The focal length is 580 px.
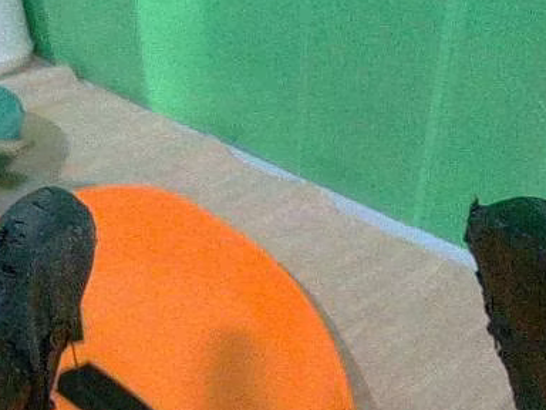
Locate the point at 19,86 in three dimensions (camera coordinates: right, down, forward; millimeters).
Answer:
(-225, -105, 490)

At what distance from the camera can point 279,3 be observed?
31.0cm

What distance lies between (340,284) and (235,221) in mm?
72

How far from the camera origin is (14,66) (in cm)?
53.6

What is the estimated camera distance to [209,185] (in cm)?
34.0

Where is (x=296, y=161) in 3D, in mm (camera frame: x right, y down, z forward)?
(14, -26, 345)

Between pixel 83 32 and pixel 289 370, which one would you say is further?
pixel 83 32

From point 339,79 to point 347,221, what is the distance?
0.245ft

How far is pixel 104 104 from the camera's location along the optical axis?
18.02 inches

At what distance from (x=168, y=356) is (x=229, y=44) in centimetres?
20.5

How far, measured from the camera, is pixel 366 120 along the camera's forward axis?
0.971 ft

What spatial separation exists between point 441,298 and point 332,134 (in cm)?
10.9

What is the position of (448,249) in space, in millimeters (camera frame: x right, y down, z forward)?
(85, 21, 284)

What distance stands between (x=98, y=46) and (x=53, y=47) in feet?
0.31

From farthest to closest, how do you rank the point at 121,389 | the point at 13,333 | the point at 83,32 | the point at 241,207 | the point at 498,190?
the point at 83,32, the point at 241,207, the point at 498,190, the point at 121,389, the point at 13,333

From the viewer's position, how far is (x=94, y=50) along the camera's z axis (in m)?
0.48

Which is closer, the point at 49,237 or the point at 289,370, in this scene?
the point at 49,237

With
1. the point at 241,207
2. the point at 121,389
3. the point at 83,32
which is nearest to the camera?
the point at 121,389

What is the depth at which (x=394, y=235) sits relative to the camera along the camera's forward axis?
294 mm

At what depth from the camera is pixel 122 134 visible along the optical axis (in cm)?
40.5

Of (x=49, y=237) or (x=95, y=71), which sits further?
(x=95, y=71)

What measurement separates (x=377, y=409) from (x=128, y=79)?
0.34 m

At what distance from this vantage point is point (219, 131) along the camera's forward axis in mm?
391
